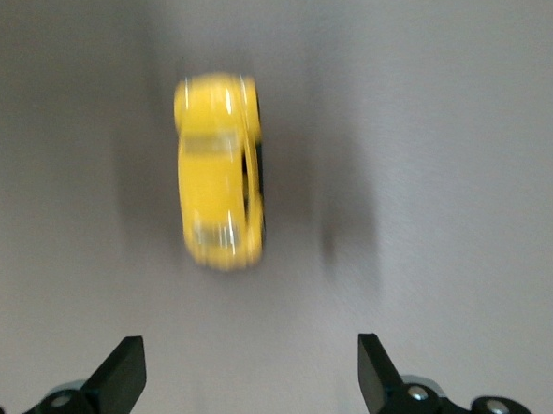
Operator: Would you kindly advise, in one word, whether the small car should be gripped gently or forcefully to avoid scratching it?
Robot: Gently
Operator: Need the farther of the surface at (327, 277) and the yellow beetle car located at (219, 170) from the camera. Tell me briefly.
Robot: Probably the surface at (327, 277).
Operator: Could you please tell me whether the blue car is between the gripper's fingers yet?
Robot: The car is actually yellow, and it isn't between the fingers yet.
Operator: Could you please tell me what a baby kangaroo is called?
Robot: A joey
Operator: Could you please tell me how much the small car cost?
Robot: Sorry, I can't tell its price from the photo.
